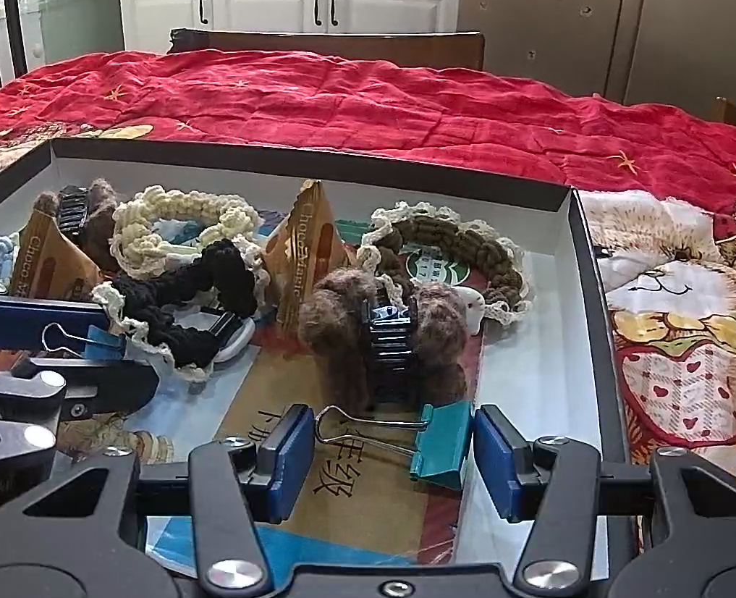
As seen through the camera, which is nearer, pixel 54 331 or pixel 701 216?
pixel 54 331

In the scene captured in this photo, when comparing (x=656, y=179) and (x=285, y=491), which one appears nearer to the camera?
(x=285, y=491)

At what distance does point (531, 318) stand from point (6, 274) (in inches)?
9.41

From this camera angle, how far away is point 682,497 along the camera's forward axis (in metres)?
0.068

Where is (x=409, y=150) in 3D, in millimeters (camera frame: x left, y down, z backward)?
(-28, -102, -360)

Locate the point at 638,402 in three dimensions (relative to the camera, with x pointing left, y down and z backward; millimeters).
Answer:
(-104, 40, -187)

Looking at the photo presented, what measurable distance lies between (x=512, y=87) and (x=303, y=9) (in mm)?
1385

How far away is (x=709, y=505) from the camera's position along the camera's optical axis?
7.0 cm

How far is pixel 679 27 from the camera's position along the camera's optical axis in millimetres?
1002

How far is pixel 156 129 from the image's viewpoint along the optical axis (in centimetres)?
39.3

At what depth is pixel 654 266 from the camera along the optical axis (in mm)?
259

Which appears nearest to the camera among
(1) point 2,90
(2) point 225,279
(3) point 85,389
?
(3) point 85,389

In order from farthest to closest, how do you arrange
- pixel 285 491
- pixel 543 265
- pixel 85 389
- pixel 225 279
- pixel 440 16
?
pixel 440 16, pixel 543 265, pixel 225 279, pixel 85 389, pixel 285 491

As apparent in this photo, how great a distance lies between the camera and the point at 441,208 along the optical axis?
0.801 feet

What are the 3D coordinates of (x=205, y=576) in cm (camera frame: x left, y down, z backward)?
(2.0, 3.3, -5.6)

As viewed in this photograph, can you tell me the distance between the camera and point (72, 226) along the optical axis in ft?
0.738

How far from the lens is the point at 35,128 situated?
1.342ft

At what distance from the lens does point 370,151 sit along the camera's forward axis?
35.3 centimetres

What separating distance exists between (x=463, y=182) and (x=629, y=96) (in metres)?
1.145

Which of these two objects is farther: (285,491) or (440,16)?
(440,16)

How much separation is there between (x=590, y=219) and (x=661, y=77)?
43.23 inches

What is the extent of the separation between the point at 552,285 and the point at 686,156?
0.258m

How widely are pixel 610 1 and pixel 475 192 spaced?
1.123 meters
